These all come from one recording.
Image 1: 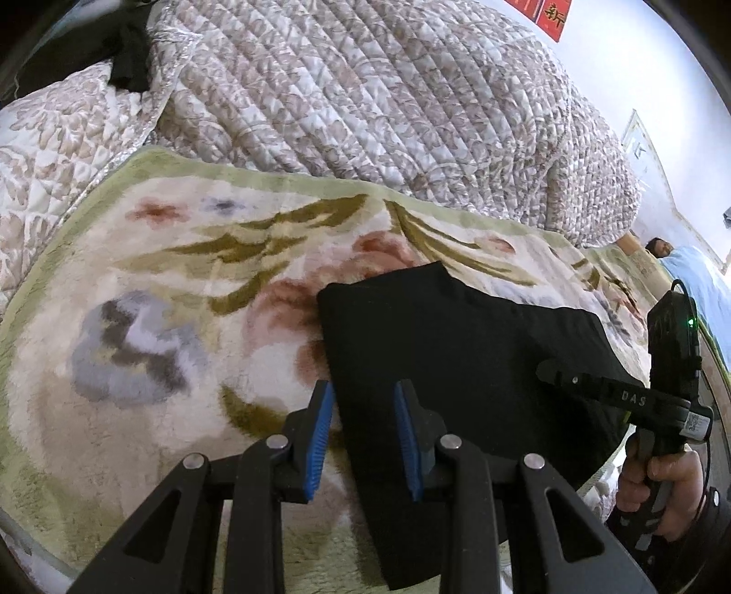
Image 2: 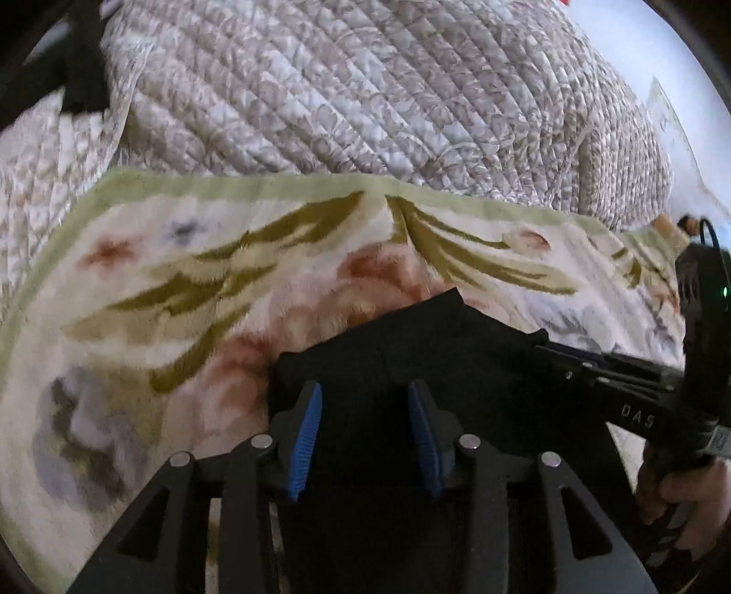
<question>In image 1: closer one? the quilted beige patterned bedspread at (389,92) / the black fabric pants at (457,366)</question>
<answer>The black fabric pants.</answer>
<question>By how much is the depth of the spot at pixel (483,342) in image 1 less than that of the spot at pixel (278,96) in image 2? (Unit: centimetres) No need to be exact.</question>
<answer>6 cm.</answer>
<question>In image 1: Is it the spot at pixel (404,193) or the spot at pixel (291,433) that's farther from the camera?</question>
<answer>The spot at pixel (404,193).</answer>
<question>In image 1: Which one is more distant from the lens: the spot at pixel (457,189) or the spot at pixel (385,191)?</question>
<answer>The spot at pixel (457,189).</answer>
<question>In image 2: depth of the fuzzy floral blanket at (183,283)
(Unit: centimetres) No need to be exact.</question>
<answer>~18 cm.</answer>
